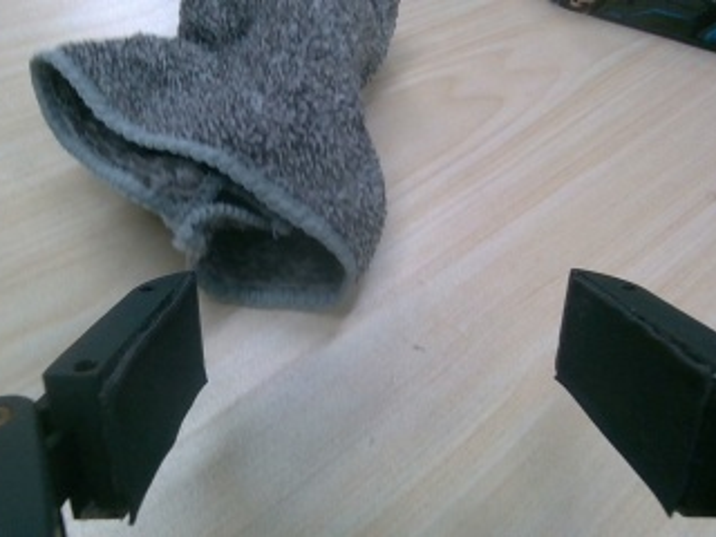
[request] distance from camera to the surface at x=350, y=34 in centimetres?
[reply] About 15.1 cm.
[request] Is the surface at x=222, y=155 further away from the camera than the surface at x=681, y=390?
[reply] Yes.
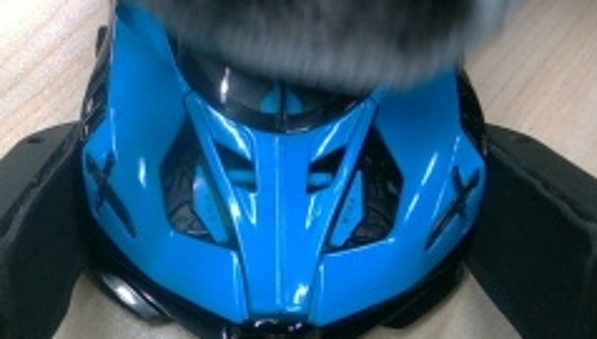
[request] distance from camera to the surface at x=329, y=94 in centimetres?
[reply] About 8.3 cm.
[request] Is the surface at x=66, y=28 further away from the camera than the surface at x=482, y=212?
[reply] Yes.
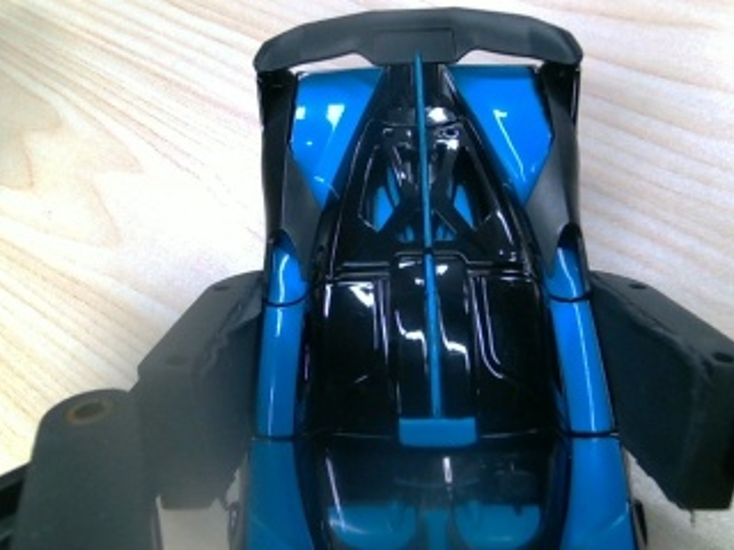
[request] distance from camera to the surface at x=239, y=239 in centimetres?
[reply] About 13.7 cm.
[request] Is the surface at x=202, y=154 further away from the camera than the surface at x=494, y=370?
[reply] Yes.
